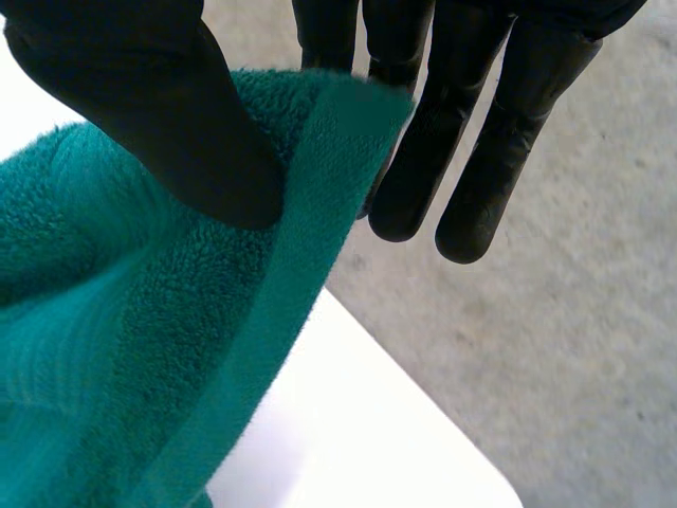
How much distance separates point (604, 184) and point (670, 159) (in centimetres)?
7.5

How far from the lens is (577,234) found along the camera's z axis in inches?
22.33

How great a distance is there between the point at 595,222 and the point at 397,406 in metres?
0.371

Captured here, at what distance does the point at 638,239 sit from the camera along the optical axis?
1.771ft

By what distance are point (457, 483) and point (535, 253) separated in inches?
13.13

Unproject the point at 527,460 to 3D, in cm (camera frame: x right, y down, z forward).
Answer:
(29.1, 31.8, 62.5)

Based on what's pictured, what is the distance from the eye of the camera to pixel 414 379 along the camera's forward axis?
67.8cm

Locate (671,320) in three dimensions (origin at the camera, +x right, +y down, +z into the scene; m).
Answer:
(0.436, 0.090, 0.535)

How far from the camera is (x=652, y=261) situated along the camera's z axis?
53.6 cm

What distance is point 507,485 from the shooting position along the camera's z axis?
622 mm

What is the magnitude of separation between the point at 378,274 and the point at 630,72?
43.6 centimetres

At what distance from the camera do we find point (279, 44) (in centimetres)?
71.2

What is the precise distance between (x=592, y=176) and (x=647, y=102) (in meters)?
0.106

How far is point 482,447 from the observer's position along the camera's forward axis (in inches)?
25.55

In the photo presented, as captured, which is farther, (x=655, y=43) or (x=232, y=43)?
(x=232, y=43)

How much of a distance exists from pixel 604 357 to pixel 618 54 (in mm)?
400

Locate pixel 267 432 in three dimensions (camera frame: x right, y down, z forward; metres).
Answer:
(-0.068, 0.184, 0.420)

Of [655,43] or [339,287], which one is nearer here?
[655,43]

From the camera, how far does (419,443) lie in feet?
1.849

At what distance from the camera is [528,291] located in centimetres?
59.9
